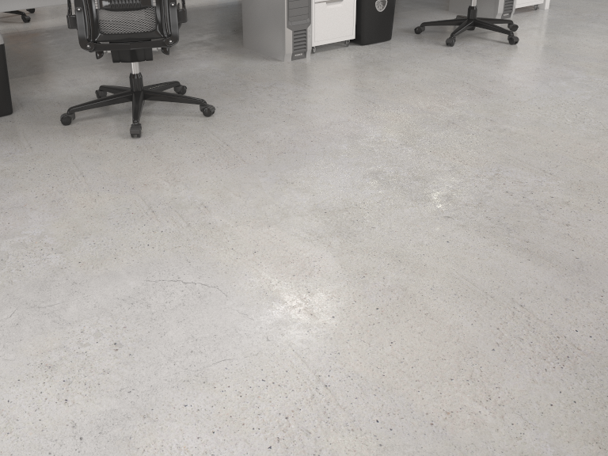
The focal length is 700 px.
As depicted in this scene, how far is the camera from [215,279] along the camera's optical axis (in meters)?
2.24

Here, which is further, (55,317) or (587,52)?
(587,52)

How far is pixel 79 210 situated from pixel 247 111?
4.36 ft

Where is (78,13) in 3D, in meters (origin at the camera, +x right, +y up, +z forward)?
(-1.05, 1.00, 3.19)

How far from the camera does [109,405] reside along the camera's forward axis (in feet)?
5.65

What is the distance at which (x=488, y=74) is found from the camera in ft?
14.3

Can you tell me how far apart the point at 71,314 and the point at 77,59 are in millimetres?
3183

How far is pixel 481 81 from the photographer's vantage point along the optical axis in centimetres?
423

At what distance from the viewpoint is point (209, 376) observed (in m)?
1.82

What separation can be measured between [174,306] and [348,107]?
2016 mm

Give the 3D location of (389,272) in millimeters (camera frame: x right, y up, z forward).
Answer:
(275, -143, 2282)

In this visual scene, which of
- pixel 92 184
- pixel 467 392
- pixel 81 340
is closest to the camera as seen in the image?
pixel 467 392

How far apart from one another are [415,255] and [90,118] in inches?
81.8

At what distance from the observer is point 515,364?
1880 millimetres

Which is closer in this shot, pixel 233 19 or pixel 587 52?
pixel 587 52

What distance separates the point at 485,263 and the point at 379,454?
3.09ft

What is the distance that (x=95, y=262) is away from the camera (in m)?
2.33

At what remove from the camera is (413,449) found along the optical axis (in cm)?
161

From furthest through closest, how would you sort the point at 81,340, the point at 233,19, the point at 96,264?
1. the point at 233,19
2. the point at 96,264
3. the point at 81,340

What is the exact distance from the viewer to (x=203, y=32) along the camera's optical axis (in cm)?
549

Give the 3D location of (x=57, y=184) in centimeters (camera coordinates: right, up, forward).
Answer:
(-104, 18, 290)

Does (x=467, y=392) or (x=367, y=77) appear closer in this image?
(x=467, y=392)

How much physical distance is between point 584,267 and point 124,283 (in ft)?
4.85
